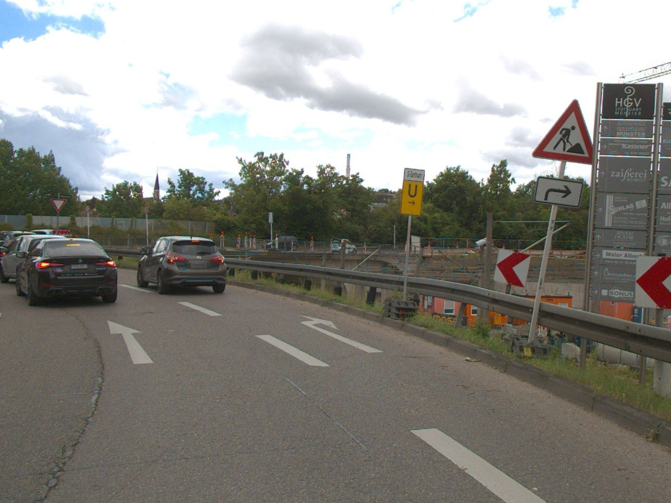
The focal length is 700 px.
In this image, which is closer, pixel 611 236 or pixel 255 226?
pixel 611 236

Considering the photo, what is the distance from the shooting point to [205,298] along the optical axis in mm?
18230

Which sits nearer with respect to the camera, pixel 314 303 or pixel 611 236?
pixel 611 236

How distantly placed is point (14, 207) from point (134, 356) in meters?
78.9

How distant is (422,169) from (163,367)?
664 centimetres

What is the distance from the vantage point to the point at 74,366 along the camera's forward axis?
8.84m

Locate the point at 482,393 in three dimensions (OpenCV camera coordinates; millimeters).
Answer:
(1494, 1378, 7072)

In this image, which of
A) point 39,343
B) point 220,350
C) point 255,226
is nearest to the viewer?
point 220,350

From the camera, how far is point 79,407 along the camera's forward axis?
6715mm

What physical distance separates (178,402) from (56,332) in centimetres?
601

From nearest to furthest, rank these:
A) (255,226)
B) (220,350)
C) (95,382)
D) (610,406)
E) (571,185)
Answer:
(610,406) < (95,382) < (571,185) < (220,350) < (255,226)

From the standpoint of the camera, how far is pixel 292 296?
61.1ft

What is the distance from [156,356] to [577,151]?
19.7ft

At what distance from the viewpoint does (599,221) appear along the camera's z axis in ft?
26.0

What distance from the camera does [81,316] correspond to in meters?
14.3

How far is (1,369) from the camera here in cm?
851

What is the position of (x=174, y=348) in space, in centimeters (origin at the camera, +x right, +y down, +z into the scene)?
(-231, 132, 1021)

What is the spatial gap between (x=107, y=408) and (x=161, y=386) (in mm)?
1012

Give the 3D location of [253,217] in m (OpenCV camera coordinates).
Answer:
(-9.18, -3.66, 79.35)

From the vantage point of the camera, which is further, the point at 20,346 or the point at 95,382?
the point at 20,346

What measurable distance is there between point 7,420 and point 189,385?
1848 millimetres

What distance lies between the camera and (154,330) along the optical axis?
12.1 m

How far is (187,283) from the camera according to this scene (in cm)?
1846
